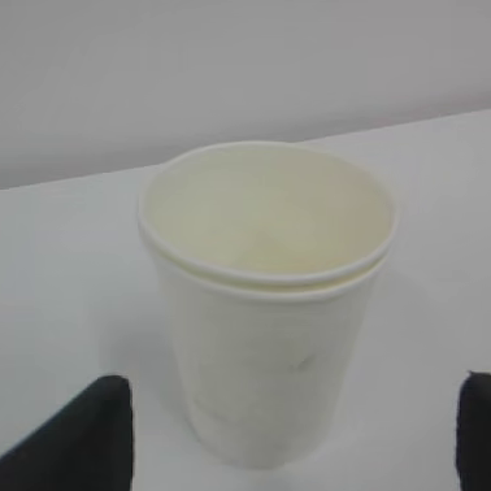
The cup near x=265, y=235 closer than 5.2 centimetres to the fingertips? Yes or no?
no

